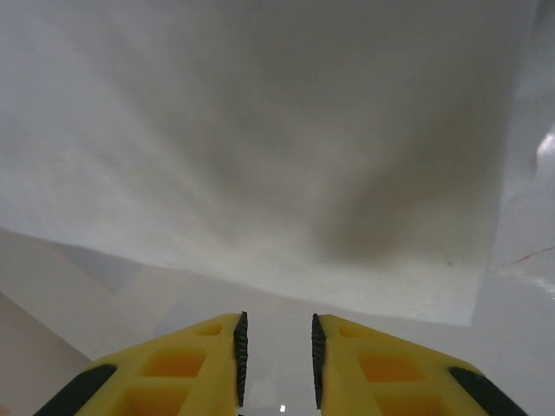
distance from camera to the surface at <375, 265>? About 14.0 centimetres.
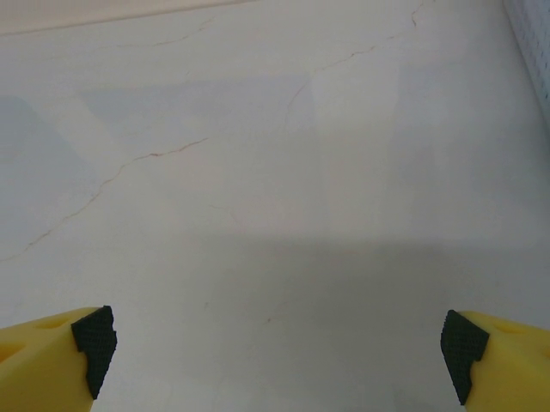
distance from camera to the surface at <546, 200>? About 18.3 centimetres.
